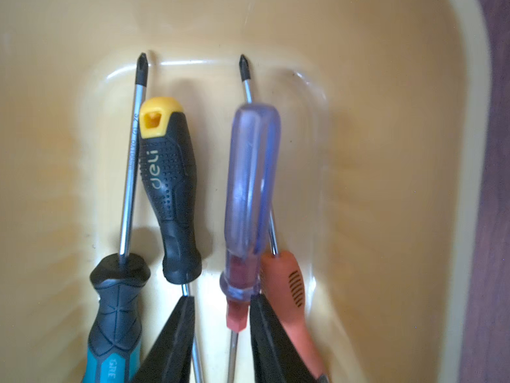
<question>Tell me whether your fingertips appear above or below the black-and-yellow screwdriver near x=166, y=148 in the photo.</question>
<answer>below</answer>
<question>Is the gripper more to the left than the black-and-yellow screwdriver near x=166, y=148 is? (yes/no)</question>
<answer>no</answer>
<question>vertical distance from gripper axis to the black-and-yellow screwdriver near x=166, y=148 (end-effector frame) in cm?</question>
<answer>5.8 up</answer>
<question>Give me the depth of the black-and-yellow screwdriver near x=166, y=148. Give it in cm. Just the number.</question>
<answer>9.7</answer>
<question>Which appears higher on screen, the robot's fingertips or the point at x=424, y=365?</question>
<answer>the robot's fingertips</answer>
